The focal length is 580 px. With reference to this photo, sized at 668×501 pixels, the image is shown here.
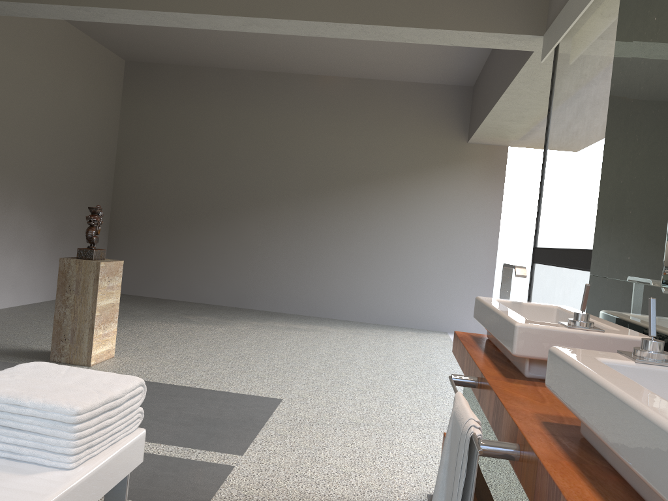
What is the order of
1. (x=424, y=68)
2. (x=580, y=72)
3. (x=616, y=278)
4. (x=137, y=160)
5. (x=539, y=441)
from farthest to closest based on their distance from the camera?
(x=137, y=160)
(x=580, y=72)
(x=424, y=68)
(x=616, y=278)
(x=539, y=441)

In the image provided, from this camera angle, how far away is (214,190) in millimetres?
7350

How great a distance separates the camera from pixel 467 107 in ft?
23.0

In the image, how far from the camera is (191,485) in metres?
2.26

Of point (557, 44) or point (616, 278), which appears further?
point (557, 44)

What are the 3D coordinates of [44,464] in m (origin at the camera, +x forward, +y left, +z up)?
(1.17, 0.59, -0.45)

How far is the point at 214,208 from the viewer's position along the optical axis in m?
7.35

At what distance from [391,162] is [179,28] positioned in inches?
112

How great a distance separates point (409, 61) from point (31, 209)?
14.0 ft

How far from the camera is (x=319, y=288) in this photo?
721cm

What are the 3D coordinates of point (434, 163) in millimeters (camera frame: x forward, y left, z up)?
(7055, -1229, 992)

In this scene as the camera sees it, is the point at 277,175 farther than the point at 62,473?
Yes

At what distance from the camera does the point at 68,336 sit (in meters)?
3.85

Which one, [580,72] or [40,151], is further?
[580,72]

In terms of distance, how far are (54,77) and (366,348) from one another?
4.25 metres

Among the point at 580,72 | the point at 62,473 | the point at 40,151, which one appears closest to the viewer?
the point at 62,473

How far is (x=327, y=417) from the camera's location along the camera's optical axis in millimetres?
3276

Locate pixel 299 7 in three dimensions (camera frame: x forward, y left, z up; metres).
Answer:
(3.52, 0.21, 1.44)

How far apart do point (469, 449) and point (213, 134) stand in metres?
6.63

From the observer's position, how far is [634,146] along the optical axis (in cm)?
181

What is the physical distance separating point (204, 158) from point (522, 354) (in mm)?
6410

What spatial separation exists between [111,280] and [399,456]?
2.34m

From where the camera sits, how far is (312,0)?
3517mm
